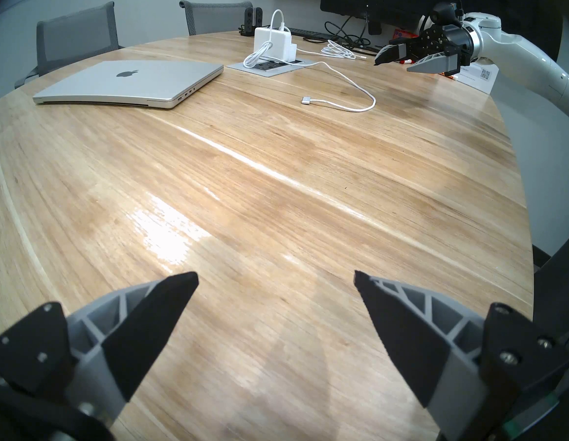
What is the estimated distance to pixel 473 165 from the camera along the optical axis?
30.9cm

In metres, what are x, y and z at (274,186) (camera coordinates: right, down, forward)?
(-0.009, -0.032, 0.220)

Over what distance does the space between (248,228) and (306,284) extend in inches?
2.42

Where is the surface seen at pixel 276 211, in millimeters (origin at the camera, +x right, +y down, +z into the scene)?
(-6, -7, 198)

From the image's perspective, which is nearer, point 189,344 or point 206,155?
point 189,344

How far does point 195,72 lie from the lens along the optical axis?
0.398m

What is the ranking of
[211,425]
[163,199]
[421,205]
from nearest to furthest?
[211,425]
[163,199]
[421,205]

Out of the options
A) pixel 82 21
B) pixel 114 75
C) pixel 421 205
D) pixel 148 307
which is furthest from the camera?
pixel 82 21

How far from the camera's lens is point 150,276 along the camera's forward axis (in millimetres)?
145

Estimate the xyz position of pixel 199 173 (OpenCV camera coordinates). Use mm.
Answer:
(-81, -45, 222)

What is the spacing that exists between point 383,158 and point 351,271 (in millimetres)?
175

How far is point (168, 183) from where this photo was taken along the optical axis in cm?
20.6

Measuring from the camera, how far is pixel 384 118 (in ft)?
1.230

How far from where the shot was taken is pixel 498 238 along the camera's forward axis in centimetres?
20.9

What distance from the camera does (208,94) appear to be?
0.366 meters

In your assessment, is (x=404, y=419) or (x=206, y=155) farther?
(x=206, y=155)

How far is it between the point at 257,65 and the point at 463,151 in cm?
45.6

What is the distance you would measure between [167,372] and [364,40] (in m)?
1.454

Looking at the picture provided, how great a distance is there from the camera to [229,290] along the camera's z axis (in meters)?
0.146

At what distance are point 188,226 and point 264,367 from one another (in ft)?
0.365

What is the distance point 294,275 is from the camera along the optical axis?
6.27 inches

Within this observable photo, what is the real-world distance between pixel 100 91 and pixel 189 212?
310 millimetres

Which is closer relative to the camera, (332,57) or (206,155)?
(206,155)
